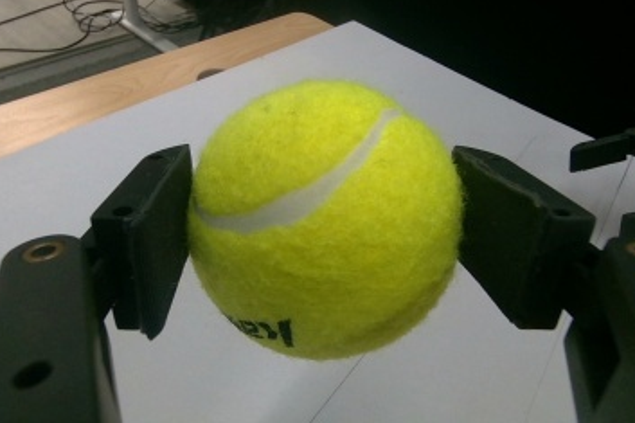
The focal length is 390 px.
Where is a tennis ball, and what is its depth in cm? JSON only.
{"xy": [324, 216], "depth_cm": 6.4}
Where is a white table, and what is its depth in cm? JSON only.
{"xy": [22, 207], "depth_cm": 27.5}
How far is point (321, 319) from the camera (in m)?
0.069
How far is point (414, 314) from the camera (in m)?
0.076
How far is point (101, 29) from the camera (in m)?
1.850
